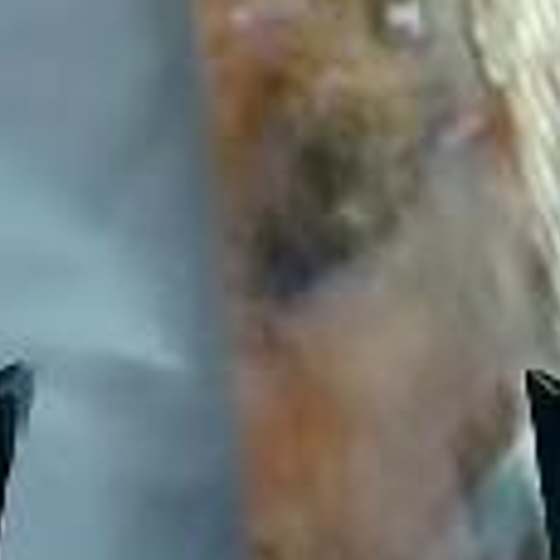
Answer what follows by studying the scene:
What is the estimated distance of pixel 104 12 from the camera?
7.79 inches

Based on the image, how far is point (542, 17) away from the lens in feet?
0.51

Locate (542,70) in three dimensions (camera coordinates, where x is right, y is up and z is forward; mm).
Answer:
(37, 29, 157)

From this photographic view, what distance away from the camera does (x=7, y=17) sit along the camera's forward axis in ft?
0.69

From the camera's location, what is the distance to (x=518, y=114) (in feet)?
0.52

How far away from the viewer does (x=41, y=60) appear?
0.686 feet

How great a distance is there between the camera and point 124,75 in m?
0.20

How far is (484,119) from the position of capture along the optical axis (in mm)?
160

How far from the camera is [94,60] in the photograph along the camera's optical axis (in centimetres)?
20.2

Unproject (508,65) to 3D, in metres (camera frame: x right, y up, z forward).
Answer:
(0.032, 0.030, 0.158)

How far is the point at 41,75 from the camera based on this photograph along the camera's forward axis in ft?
0.69

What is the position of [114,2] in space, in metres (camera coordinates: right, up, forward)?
(-0.029, 0.049, 0.196)
